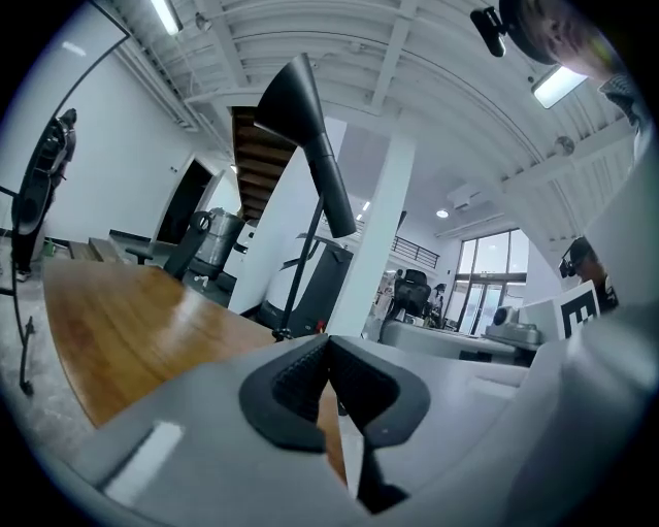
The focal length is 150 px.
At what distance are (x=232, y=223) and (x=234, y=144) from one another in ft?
4.543

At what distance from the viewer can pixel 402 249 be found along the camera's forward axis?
7.322 meters

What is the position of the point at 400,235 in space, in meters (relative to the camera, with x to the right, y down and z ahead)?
(3.553, -1.389, 7.304)

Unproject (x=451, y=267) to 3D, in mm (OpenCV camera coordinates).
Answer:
(6197, 231, 6754)

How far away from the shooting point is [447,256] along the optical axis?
6.906m

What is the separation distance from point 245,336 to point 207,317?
17.1 centimetres

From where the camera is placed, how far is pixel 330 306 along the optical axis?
4.933ft

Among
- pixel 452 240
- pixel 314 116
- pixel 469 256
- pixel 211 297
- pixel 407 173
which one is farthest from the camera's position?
pixel 452 240

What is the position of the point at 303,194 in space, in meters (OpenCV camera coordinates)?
(-0.341, -0.912, 1.933)

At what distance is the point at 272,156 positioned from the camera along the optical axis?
7.005 ft

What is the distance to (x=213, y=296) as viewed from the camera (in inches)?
67.38

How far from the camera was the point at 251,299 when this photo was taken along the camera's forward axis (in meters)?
1.502

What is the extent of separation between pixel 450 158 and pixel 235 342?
8.298 ft

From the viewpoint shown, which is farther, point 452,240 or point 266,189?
point 452,240

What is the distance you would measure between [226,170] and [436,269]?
30.135 ft

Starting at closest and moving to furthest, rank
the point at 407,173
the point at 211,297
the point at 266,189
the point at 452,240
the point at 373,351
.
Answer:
the point at 373,351, the point at 407,173, the point at 211,297, the point at 266,189, the point at 452,240

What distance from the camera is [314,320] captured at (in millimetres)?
1483

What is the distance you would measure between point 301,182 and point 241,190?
1969mm

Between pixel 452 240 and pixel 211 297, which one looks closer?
pixel 211 297

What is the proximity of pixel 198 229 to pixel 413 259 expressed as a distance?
8.090 metres

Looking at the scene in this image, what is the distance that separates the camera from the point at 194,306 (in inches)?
20.01

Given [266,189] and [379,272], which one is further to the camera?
[266,189]

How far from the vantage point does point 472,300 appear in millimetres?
4982
